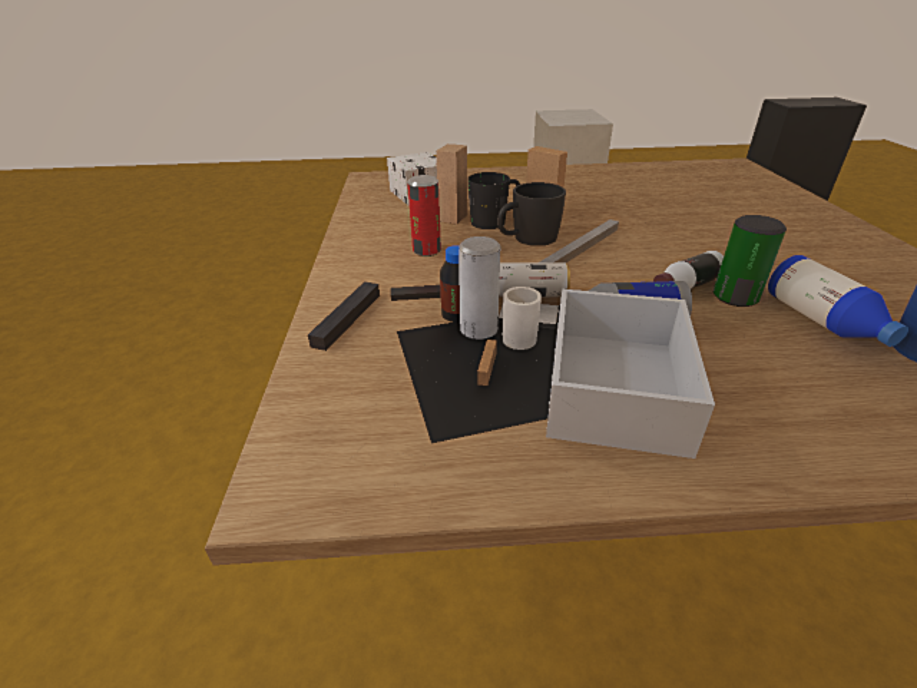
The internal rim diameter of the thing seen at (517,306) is 4.0 centimeters.
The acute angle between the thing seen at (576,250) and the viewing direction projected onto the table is 42 degrees.
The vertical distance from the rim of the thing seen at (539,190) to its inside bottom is 8.5 centimeters.
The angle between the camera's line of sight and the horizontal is 35 degrees.
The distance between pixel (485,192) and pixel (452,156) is 9.3 centimeters.
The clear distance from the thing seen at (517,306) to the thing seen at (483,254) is 0.9 centimeters.
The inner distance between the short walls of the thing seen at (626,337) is 18.7 centimeters.
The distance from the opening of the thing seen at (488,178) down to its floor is 8.9 centimeters.
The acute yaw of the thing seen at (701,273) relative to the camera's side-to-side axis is 31 degrees.
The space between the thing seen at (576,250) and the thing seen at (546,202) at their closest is 4.2 centimeters.
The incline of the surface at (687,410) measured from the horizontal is 90 degrees.
